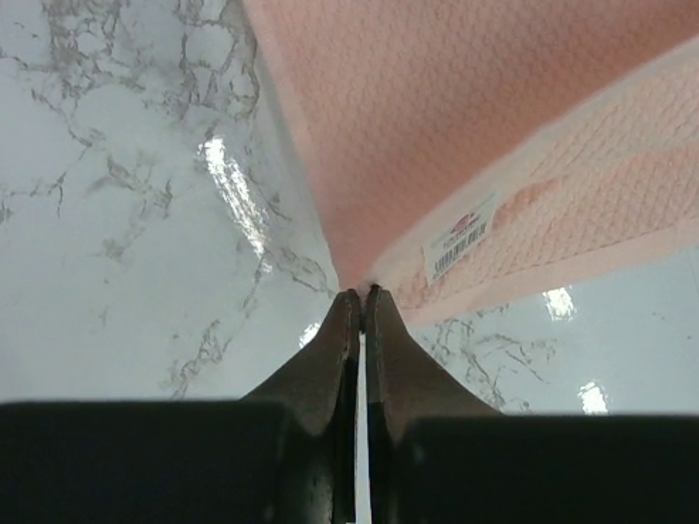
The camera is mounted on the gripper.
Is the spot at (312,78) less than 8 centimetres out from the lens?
No
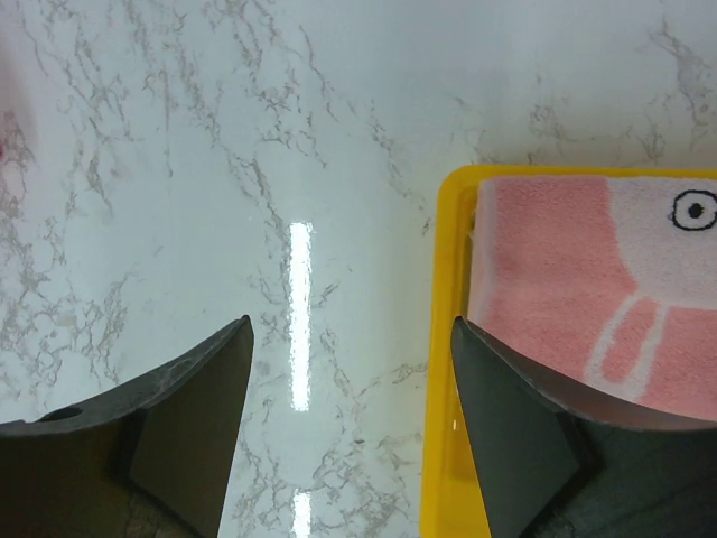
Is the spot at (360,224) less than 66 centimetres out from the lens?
Yes
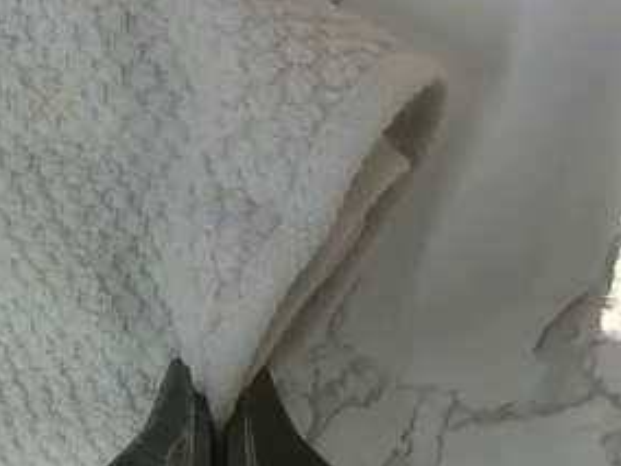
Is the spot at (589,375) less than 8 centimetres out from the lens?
No
